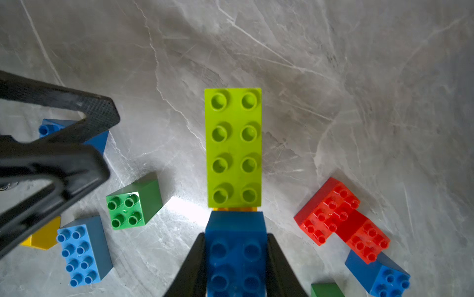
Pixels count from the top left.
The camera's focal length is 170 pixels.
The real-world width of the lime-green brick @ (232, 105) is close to 3.1 cm.
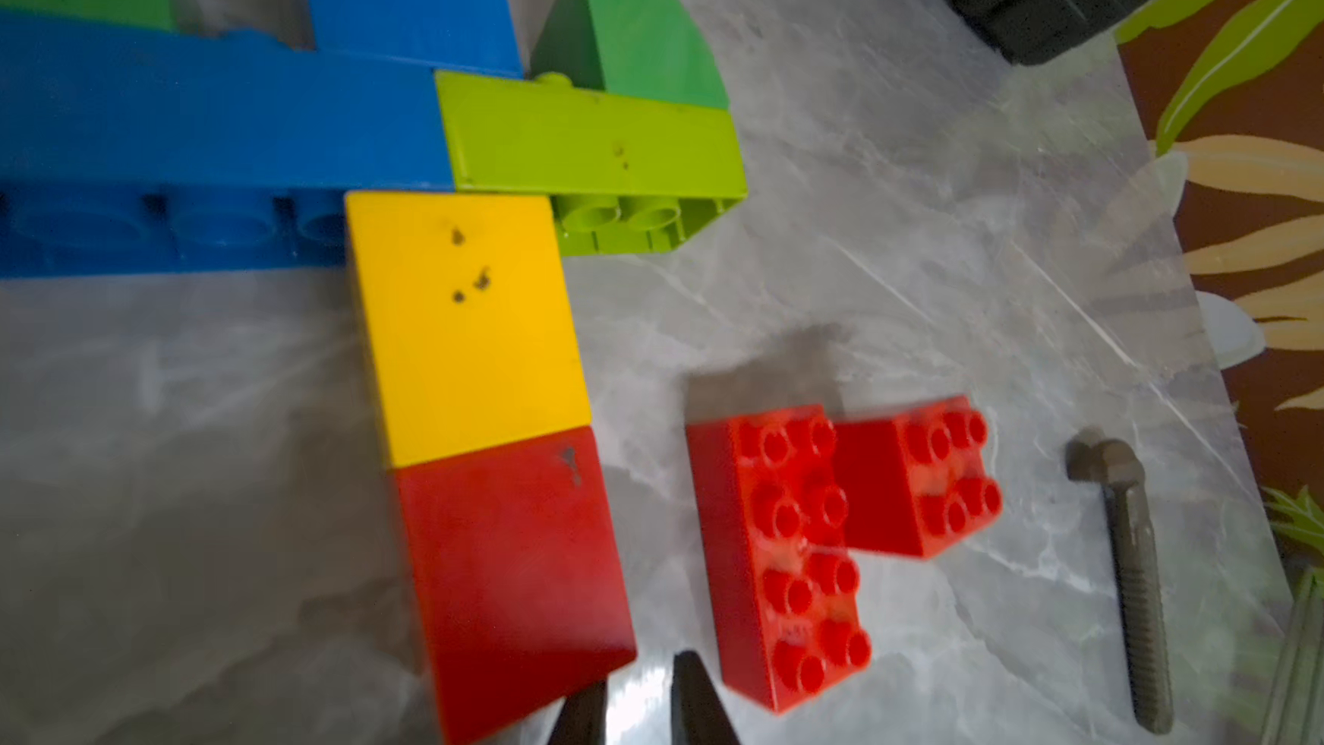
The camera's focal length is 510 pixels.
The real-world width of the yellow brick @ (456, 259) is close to 3.1 cm.
